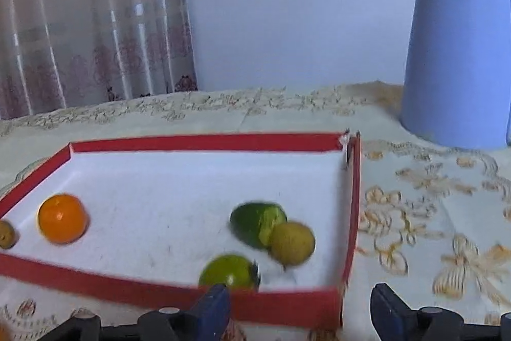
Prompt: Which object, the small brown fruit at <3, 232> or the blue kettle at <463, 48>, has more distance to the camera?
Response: blue kettle

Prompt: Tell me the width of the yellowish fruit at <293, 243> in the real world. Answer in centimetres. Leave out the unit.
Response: 2.9

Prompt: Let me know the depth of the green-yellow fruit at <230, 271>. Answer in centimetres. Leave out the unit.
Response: 20.2

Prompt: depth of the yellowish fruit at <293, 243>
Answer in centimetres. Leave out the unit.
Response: 23.3

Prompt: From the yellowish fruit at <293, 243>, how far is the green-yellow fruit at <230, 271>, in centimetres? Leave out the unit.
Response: 4.6

